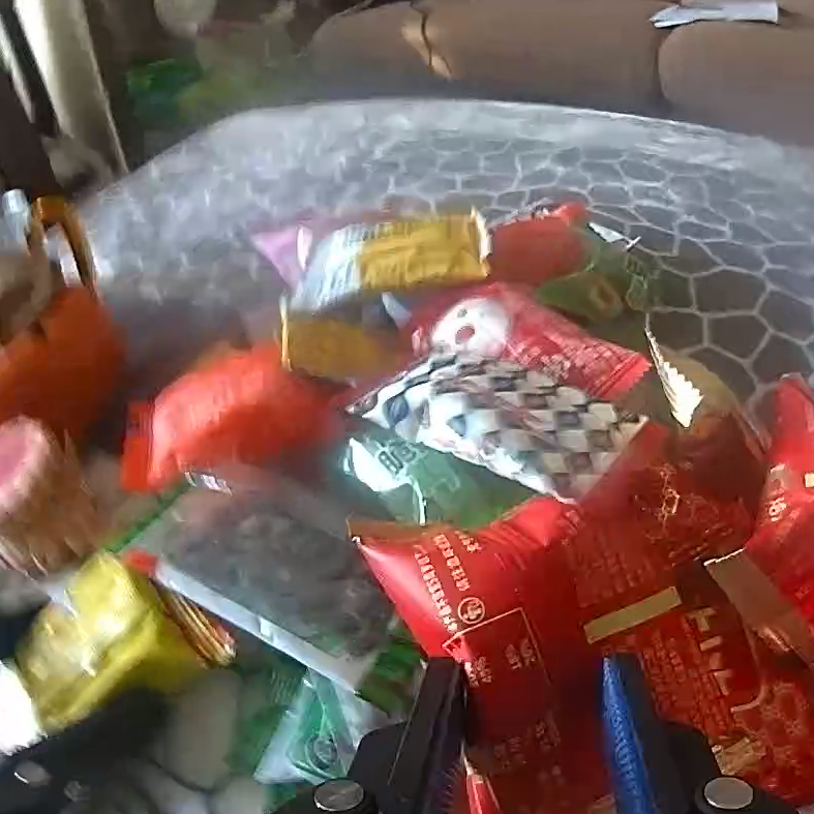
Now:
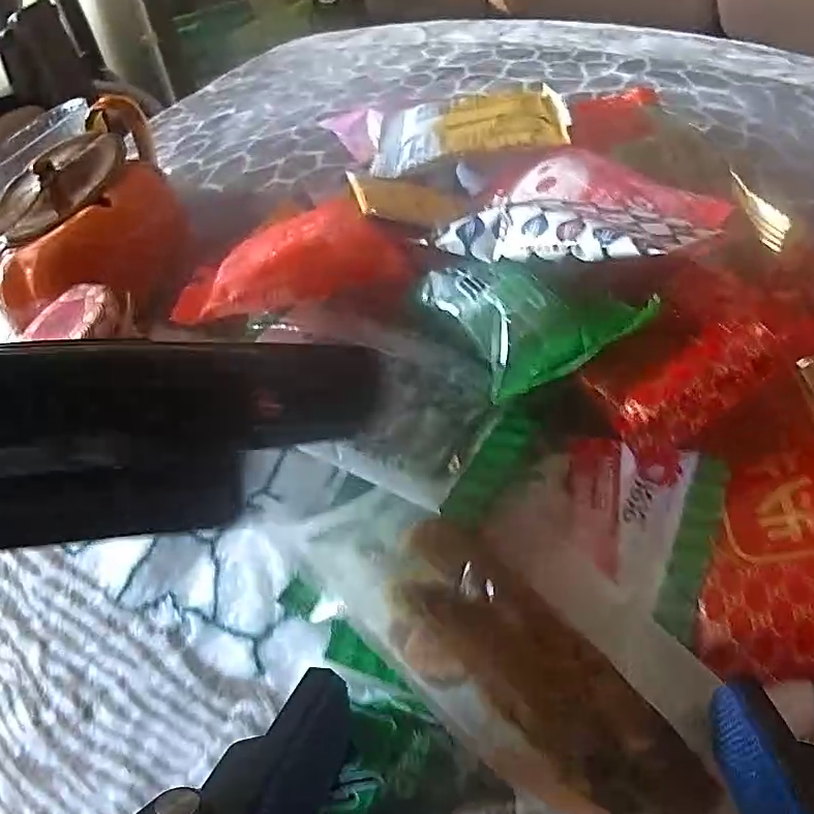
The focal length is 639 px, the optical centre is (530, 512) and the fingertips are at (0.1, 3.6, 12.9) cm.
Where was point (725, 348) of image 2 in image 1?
[637, 533]
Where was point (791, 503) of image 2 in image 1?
[701, 668]
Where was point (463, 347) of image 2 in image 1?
[382, 521]
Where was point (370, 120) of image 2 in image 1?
[300, 241]
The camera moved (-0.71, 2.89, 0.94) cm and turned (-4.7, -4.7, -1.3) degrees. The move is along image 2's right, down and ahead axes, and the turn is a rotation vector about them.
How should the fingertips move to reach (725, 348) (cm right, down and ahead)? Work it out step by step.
In image 1: (637, 533)
Lens distortion: too large to triangulate
Depth by eye: about 13.8 cm
Right of the camera: about 4.5 cm
Down from the camera: about -3.8 cm
From the fingertips = (right, down, depth) - fingertips = (4.5, -3.8, 13.8) - (0.1, 3.6, 12.9) = (4.4, -7.4, 0.9) cm
Between the fingers? no
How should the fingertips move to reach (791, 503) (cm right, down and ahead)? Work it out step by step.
In image 1: (701, 668)
Lens distortion: small
With the camera's turn undone = (701, 668) rotated by (4.7, 4.7, 1.3) degrees = (752, 621)
Parallax in y = 621 - 503 = 118 px
Pixels from centre = 621 - 512 = 109 px
Depth = (focal length * move down - pixels from centre * move ahead) / parallax = (639 * 2.89 - 109 * 0.94) / 118 = (1846.71 - 102.46) / 118 = 1744.25 / 118 = 14.8 cm
Right of the camera: about 6.4 cm
Down from the camera: about -0.2 cm
From the fingertips = (right, down, depth) - fingertips = (6.4, -0.2, 14.8) - (0.1, 3.6, 12.9) = (6.3, -3.8, 1.9) cm
Between the fingers? no
